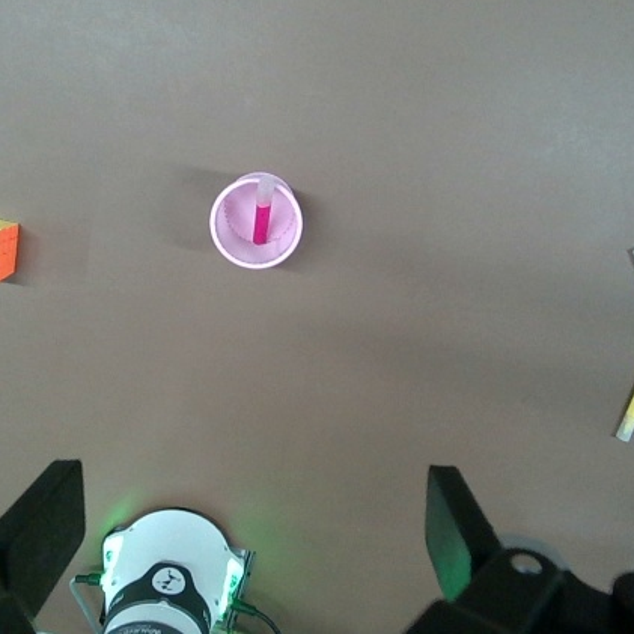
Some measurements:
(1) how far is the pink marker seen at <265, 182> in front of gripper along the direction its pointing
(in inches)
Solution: 16.4
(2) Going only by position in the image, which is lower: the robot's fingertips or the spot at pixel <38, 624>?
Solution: the spot at pixel <38, 624>
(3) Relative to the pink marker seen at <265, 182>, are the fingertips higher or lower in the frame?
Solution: lower
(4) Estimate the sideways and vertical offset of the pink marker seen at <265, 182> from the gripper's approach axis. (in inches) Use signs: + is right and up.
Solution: (-0.6, 4.7)
